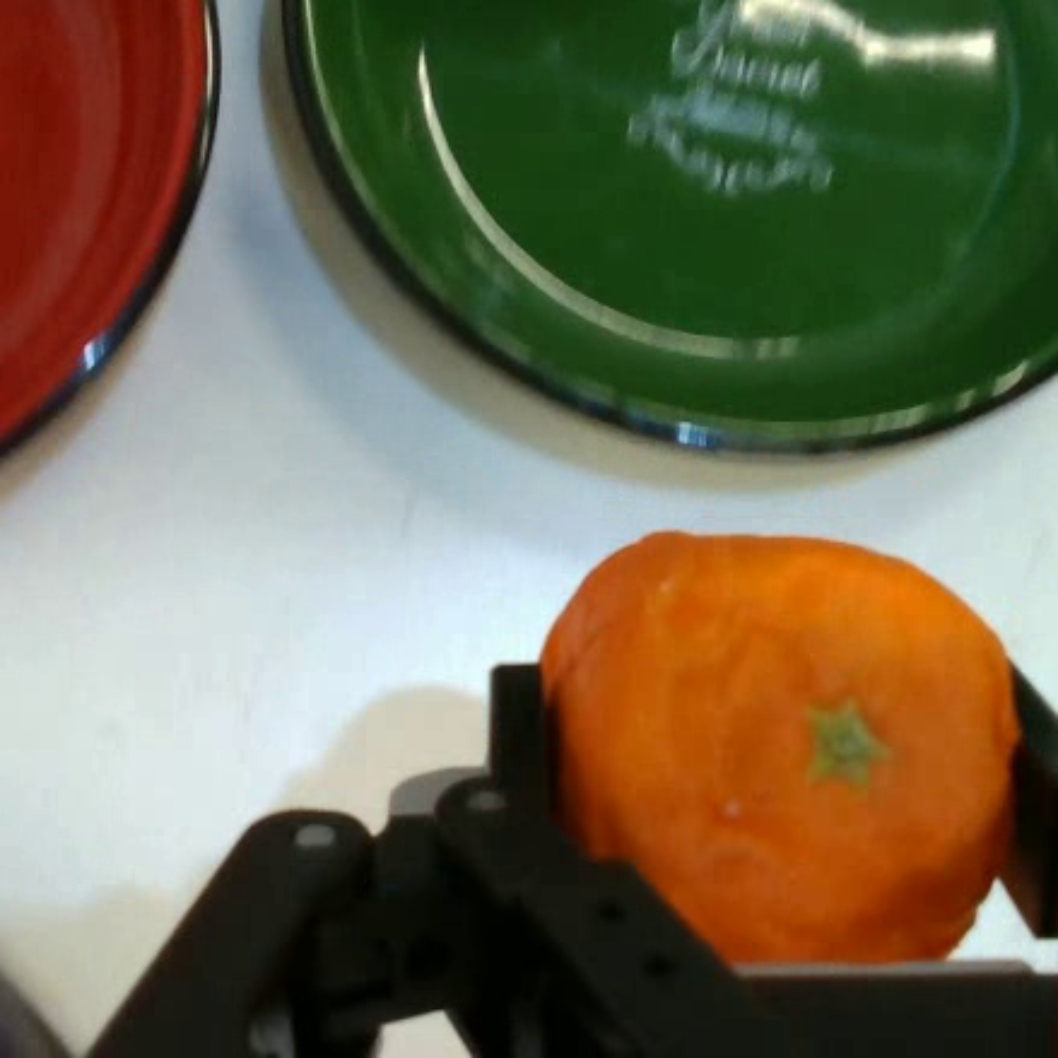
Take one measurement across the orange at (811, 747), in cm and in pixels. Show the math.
True span ≈ 4.7 cm
Edge pixels: (560, 747), (1015, 747)
Span in the image = 1015 - 560 = 455 px
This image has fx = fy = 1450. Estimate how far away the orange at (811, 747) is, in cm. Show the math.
Depth = focal length · true span / span in the image = 1450 · 4.7 / 455 = 15.0 cm
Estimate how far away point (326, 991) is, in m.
0.127
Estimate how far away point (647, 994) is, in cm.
9.9
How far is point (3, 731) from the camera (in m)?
0.326
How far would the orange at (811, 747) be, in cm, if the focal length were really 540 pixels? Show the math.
Depth = focal length · true span / span in the image = 540 · 4.7 / 455 = 5.6 cm
